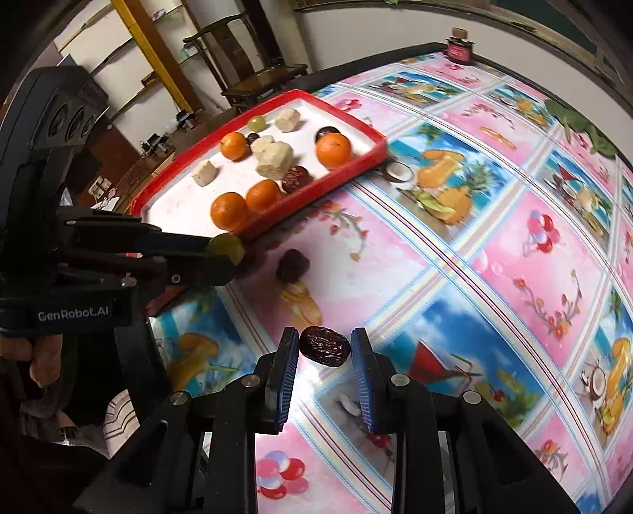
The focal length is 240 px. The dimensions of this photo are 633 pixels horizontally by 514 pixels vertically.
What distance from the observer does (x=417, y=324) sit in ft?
0.518

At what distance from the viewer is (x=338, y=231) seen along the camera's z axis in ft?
0.663

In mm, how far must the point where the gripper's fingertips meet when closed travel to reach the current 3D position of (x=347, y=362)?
42

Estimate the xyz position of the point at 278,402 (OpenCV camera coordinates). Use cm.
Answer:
(-1.5, 4.4, 7.2)

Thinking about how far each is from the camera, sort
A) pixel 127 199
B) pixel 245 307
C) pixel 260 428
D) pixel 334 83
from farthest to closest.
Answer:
pixel 127 199
pixel 334 83
pixel 245 307
pixel 260 428

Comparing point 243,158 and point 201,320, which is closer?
point 201,320

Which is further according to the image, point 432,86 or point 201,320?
point 432,86

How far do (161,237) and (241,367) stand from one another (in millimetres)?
112

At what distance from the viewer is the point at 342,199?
21.6cm

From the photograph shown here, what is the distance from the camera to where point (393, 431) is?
0.219 ft

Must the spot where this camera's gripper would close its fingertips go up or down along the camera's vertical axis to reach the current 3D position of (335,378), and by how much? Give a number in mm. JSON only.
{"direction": "down", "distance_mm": 36}

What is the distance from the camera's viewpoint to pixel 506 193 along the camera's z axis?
179 mm

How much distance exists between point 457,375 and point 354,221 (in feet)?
0.478

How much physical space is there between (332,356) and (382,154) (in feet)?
0.601

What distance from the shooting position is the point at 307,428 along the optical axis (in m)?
0.144

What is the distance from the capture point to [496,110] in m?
0.231

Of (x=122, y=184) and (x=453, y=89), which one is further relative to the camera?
(x=122, y=184)

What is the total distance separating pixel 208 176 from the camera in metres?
0.262

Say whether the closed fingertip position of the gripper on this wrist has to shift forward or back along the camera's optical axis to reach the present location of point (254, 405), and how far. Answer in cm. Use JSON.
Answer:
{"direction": "back", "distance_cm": 5.8}

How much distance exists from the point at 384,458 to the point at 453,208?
0.203m

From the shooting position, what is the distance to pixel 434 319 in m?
0.156

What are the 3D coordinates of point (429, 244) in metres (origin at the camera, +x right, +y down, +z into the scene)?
(0.085, -0.022, 0.179)

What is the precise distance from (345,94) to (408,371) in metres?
0.376

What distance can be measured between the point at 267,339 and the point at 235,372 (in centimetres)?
3.9

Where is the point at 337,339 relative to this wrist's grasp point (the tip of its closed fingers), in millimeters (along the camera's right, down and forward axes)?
(6, -3, -9)

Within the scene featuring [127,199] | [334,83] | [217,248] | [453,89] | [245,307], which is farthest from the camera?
[127,199]

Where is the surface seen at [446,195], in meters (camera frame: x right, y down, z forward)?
(0.112, -0.069, 0.193)
